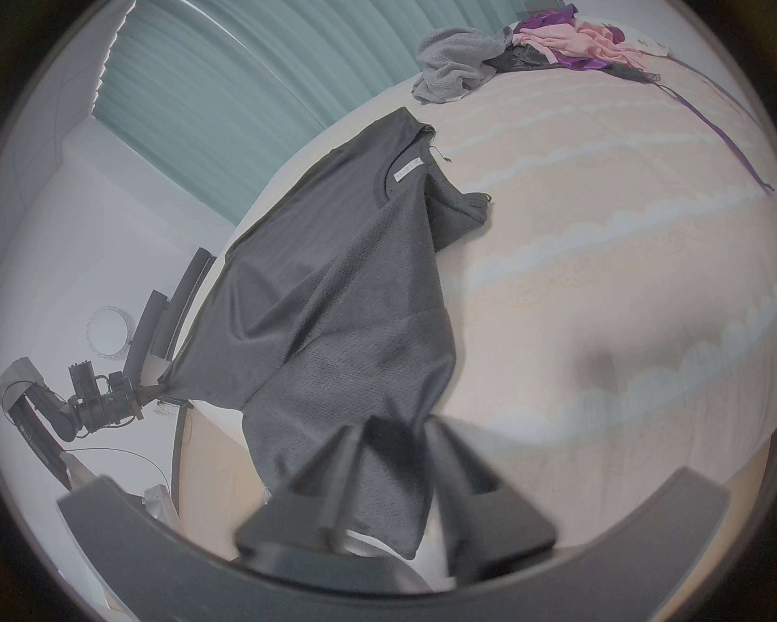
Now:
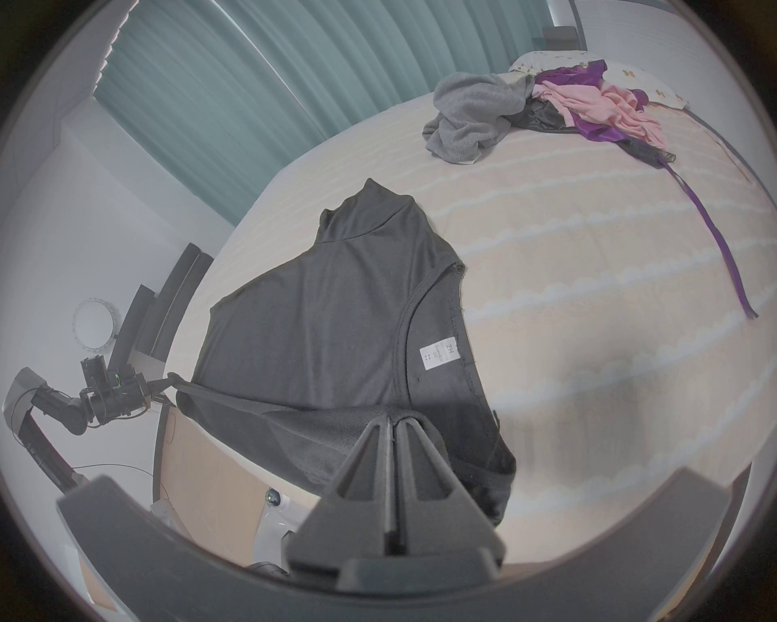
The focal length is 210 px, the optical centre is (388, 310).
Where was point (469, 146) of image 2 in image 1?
[453, 81]
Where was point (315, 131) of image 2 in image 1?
[315, 125]
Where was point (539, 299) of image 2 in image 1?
[545, 161]
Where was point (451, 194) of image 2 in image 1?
[440, 119]
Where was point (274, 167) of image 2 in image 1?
[275, 165]
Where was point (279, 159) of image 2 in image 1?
[280, 157]
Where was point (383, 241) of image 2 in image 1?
[371, 166]
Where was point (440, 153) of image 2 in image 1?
[427, 96]
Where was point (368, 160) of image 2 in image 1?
[361, 126]
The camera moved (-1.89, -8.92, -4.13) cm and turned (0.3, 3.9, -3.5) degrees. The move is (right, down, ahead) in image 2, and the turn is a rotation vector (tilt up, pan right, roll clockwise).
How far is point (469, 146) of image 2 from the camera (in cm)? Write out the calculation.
In image 1: (453, 81)
Lens distortion: too large to triangulate
Estimated depth ≈ 25.5 cm
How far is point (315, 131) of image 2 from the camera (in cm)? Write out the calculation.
In image 1: (315, 125)
Lens distortion: too large to triangulate
Estimated depth ≈ 122.4 cm
